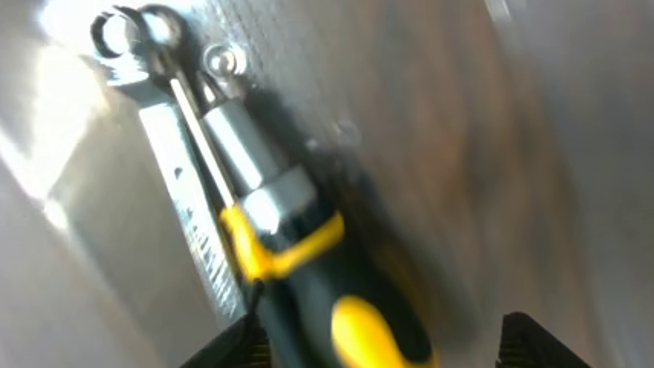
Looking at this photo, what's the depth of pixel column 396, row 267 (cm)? About 16.5 cm.
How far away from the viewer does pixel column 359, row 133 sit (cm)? About 15.1 cm.
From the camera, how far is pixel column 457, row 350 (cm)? About 17.2 cm.
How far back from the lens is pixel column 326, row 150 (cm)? About 15.5 cm.
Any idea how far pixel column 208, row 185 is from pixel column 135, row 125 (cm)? About 3.3 cm.
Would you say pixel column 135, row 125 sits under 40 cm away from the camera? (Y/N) Y.
